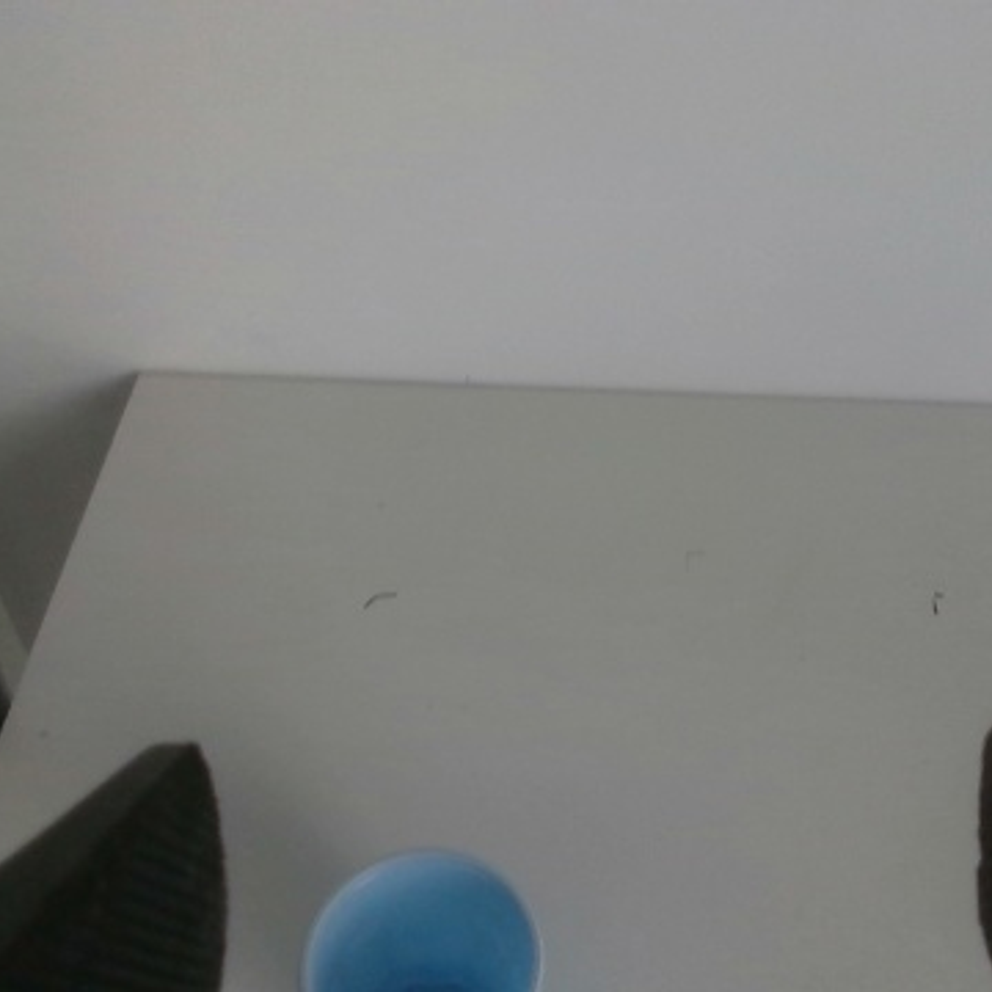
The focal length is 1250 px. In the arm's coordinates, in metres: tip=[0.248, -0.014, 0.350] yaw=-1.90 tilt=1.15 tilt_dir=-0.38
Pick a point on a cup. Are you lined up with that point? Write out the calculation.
Cup: pixel (420, 932)
Spot straight below the gripper: below the image
Offset right in the image: about -0.030 m
Offset up in the image: about 0.124 m
Image right, in the arm's axes = (cos(yaw), sin(yaw)) = (cos(-1.90), sin(-1.90)) = (-0.323, -0.946)
Image up, in the arm's axes = (-sin(yaw), cos(yaw)) = (0.946, -0.323)
Move = offset right * image right + offset up * image up = -0.030 * (-0.323, -0.946) + 0.124 * (0.946, -0.323) = (0.127, -0.012) m
New position = tip + move = (0.248, -0.014) + (0.127, -0.012) = (0.375, -0.026) m
Length of the move = sqrt(0.127^2 + (-0.012)^2) = 0.128 m
Lined up (within 0.02 m)? 0.128 >= 0.02, so no
